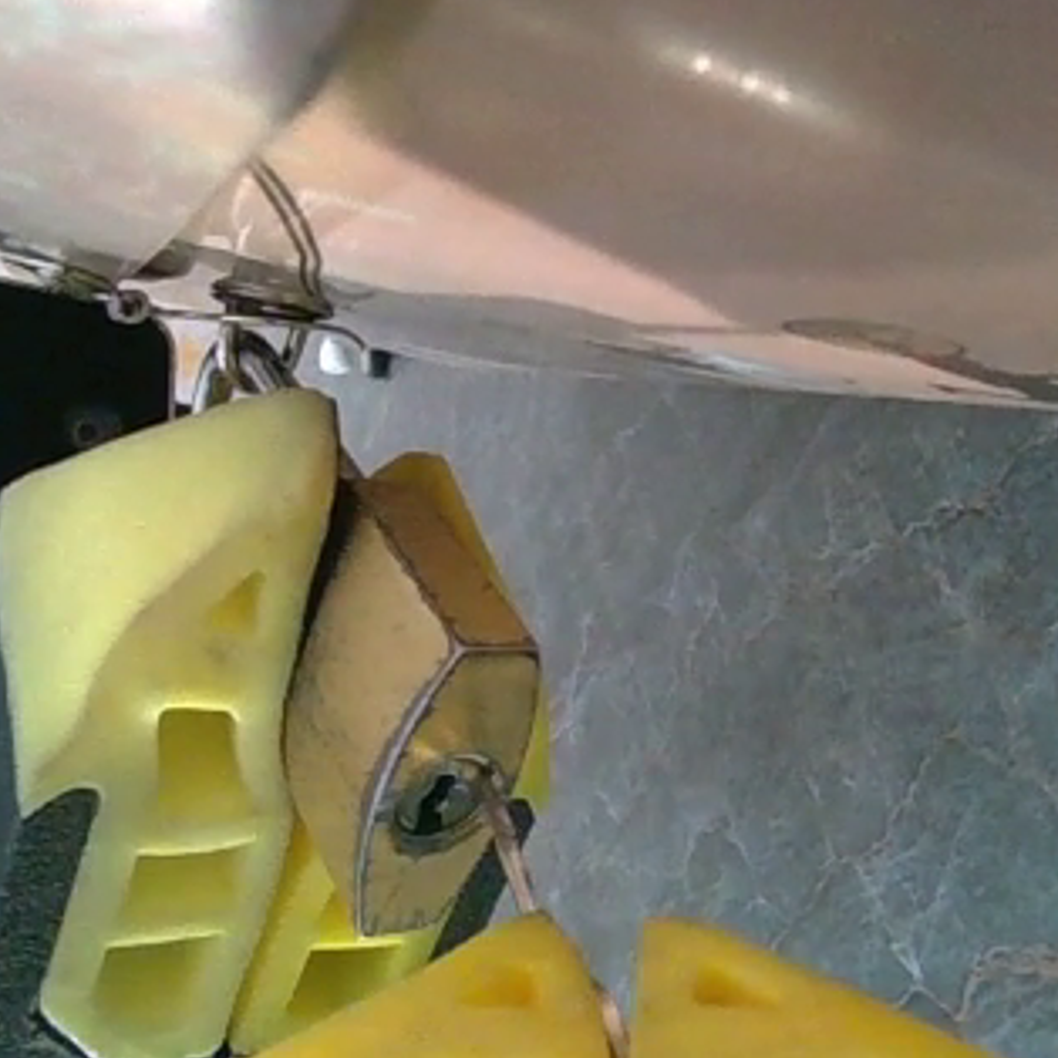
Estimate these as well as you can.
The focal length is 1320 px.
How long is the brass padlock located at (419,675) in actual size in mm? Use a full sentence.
Physically, the brass padlock located at (419,675) is about 33 mm in length.
